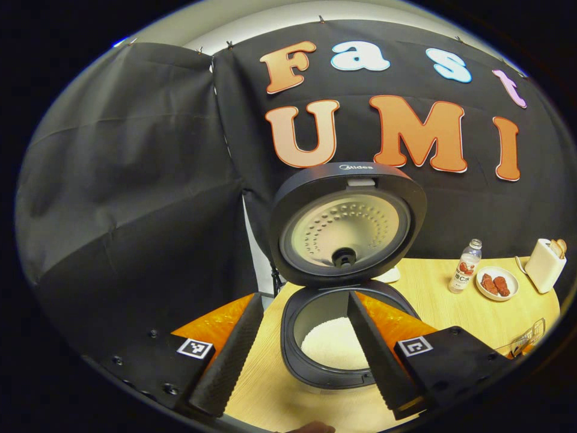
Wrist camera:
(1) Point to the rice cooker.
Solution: (x=290, y=355)
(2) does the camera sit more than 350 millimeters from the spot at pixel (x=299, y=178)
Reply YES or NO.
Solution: NO
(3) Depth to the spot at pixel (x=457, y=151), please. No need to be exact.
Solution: 420 millimeters
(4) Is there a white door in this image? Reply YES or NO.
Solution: NO
